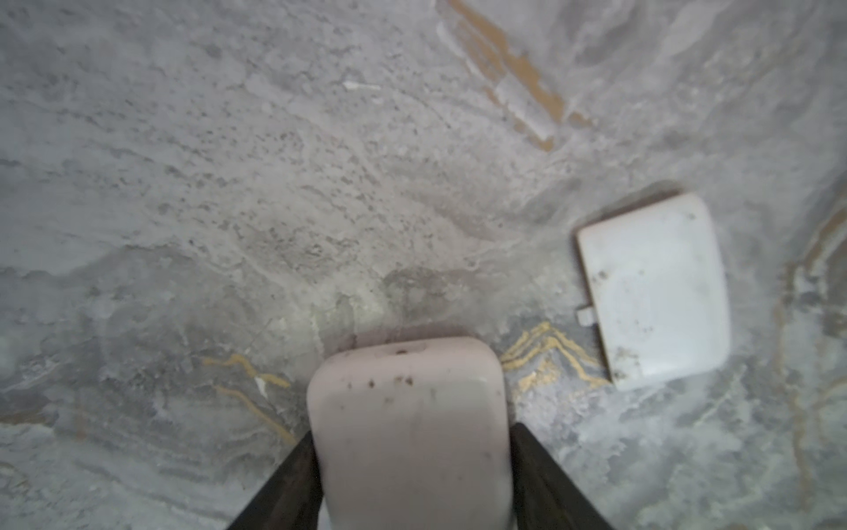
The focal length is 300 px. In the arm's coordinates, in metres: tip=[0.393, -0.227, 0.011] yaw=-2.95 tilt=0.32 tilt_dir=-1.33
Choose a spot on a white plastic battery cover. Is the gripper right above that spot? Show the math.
White plastic battery cover: at (651, 252)
Going straight down, the gripper lands at: (411, 445)
Error right in the picture: about 0.065 m
Error up in the picture: about 0.058 m
Picture right, in the arm's axes = (cos(yaw), sin(yaw)) = (cos(-2.95), sin(-2.95)) = (-0.982, -0.190)
Picture up, in the arm's axes = (-sin(yaw), cos(yaw)) = (0.190, -0.982)
Move = error right * picture right + error up * picture up = 0.065 * (-0.982, -0.190) + 0.058 * (0.190, -0.982) = (-0.053, -0.069) m
Target = tip + move = (0.393, -0.227) + (-0.053, -0.069) = (0.340, -0.296) m
Distance to move = sqrt((-0.053)^2 + (-0.069)^2) = 0.087 m
Lined up (within 0.02 m)? 0.087 >= 0.02, so no
